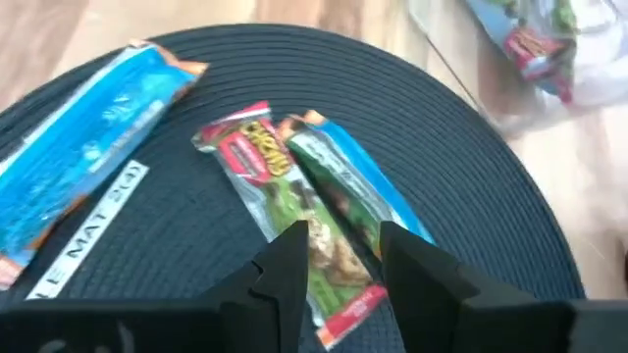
**Which would the camera see as farther away: the blue-edged bar near (x=363, y=191) or the spot at (x=408, y=67)?**
The spot at (x=408, y=67)

**what is distance of the spot at (x=343, y=247) to the camera
[cm]**
16.1 cm

**what depth is the spot at (x=33, y=126) at
[cm]**
15.5 cm

**How far is the spot at (x=154, y=104) from me, looking through this camera in cm?**
15.7 cm

